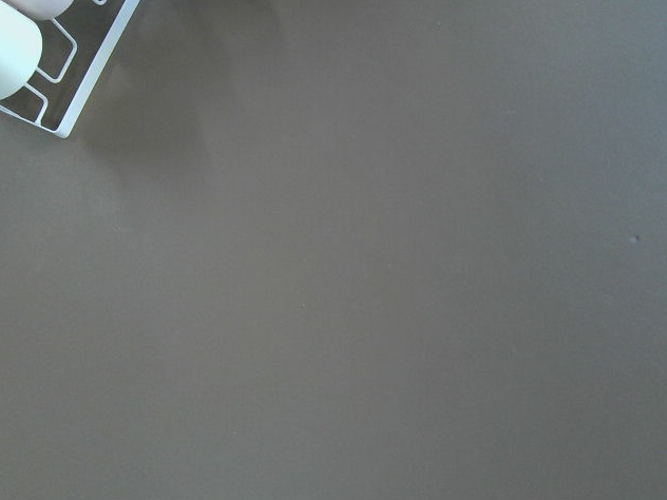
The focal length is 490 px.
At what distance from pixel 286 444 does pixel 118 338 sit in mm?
168

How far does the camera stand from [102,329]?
41.9 cm

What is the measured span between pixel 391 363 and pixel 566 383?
0.13 metres

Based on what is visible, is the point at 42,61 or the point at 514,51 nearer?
the point at 514,51

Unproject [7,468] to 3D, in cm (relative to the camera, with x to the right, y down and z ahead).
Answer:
(-27.5, 18.5, 41.0)

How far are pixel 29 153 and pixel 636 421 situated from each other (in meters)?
0.56

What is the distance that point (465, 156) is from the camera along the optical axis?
40.0cm

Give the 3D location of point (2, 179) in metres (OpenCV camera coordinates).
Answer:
(-0.312, -0.066, 0.460)

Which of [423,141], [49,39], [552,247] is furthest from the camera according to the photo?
[49,39]

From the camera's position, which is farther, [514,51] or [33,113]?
[33,113]

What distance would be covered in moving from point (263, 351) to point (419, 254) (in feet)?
0.48

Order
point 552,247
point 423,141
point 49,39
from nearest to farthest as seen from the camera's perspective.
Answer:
point 552,247, point 423,141, point 49,39

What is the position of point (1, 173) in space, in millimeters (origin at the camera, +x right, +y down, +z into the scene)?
(-313, -72, 461)

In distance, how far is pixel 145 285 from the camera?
1.379 ft

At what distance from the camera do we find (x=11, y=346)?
1.407ft

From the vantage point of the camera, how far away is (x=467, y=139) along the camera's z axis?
0.40 m

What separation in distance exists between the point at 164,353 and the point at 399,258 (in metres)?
0.21

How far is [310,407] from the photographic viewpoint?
382mm

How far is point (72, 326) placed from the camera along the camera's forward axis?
0.42 metres

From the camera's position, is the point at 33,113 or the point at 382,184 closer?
the point at 382,184

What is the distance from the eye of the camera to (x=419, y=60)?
42.0 centimetres

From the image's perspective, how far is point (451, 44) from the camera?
0.42 meters

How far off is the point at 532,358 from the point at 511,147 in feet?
0.55
